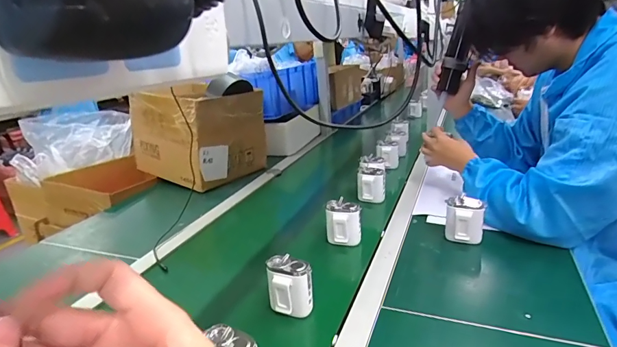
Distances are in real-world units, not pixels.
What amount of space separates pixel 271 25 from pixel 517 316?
52.5 centimetres

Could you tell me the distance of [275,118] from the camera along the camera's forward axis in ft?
4.689

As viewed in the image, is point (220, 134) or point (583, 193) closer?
point (583, 193)

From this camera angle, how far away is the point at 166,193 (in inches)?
45.58

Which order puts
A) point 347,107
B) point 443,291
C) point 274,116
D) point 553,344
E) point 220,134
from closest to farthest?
point 553,344
point 443,291
point 220,134
point 274,116
point 347,107

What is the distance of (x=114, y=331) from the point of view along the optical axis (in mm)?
212

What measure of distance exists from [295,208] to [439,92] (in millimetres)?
639

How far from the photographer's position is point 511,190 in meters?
0.777

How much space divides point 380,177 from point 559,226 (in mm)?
387

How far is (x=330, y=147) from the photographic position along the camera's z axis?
68.20 inches

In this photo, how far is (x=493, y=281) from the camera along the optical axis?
26.51 inches

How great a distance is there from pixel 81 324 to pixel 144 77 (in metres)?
0.139

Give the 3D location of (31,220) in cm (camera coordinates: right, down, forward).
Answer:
(-99.2, 16.8, 141.4)

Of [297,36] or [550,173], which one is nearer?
[297,36]

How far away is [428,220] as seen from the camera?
879 mm

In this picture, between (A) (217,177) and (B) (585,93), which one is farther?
(A) (217,177)

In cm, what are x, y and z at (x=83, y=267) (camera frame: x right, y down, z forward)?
(-11.8, 5.0, 20.8)

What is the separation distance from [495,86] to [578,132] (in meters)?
1.456

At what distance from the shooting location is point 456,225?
759 mm

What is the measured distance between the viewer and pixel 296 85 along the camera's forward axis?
61.90 inches

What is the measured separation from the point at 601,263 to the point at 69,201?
1353mm

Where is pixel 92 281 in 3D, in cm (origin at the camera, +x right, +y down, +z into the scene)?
(-11.4, 5.7, 20.9)

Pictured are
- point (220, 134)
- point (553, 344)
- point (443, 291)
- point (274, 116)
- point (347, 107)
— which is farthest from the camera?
point (347, 107)
